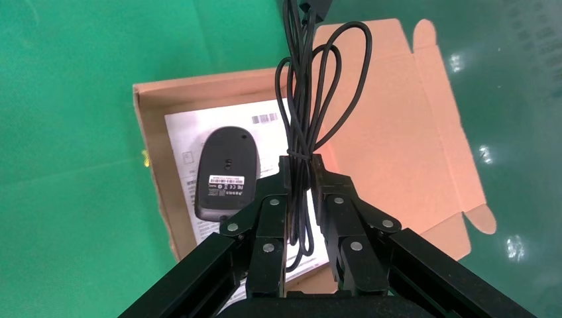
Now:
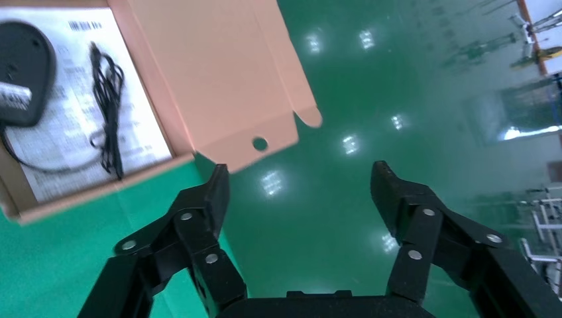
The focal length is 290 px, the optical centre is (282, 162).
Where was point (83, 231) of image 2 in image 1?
out of view
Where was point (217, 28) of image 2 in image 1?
[393, 120]
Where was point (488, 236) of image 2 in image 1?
on the gripper
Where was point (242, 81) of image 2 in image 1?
[415, 181]
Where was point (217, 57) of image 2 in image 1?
[391, 155]
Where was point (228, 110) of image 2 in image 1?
[401, 218]
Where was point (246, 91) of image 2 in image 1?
[418, 192]
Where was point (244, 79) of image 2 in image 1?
[416, 177]
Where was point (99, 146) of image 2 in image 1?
hidden
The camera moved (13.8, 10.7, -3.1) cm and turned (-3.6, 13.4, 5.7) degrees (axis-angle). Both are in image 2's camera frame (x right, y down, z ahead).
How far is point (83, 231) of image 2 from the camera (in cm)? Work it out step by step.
Same point in image 1: out of view, so can't triangulate
Depth ≈ 31.9 cm
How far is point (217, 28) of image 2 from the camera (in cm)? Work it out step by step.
Same point in image 1: (393, 120)
Lens distortion: small
With the camera's turn undone = (393, 120) rotated by (3.6, -13.4, -5.7) degrees = (316, 97)
Parallax in x = 316 − 217 = 99 px
Pixels from centre = 316 − 282 = 34 px
Depth = (focal length × move right − pixels from centre × move ahead) ÷ parallax = (290 × 13.8 − 34 × (-3.1)) ÷ 99 = (4002 − (-105.4)) ÷ 99 = 4107.4 ÷ 99 = 41.5 cm
